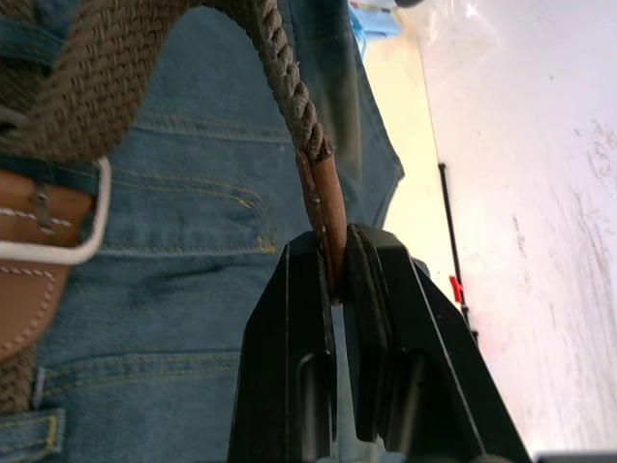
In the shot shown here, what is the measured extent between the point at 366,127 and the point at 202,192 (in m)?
0.255

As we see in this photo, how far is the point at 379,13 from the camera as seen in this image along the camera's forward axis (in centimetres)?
46.1

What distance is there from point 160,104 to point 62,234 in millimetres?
96

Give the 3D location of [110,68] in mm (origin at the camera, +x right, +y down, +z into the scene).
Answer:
(-57, -47, 107)

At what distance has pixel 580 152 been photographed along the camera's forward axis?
512 millimetres

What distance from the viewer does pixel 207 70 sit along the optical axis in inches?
9.27

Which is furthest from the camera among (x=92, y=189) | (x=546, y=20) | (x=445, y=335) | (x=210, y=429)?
(x=546, y=20)

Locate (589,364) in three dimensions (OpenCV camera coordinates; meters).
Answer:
(0.378, 0.179, 0.503)

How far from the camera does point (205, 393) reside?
194mm

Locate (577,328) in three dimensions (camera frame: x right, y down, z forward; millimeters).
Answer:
(368, 133, 512)

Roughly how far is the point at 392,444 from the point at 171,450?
0.149 m

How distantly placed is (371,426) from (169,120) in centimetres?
18.7

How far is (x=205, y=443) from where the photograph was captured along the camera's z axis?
0.623 ft

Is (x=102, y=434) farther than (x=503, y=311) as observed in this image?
No

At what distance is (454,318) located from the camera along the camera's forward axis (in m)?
0.065

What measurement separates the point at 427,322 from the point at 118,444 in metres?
0.154

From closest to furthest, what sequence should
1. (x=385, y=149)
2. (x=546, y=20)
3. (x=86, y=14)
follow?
1. (x=86, y=14)
2. (x=385, y=149)
3. (x=546, y=20)

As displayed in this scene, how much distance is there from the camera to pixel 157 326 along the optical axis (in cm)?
17.7

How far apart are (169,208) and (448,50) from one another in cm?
59.0

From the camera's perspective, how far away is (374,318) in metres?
0.065

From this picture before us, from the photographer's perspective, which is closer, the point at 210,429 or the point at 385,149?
the point at 210,429

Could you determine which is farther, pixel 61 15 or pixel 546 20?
pixel 546 20

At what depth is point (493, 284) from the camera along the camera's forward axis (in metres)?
0.575
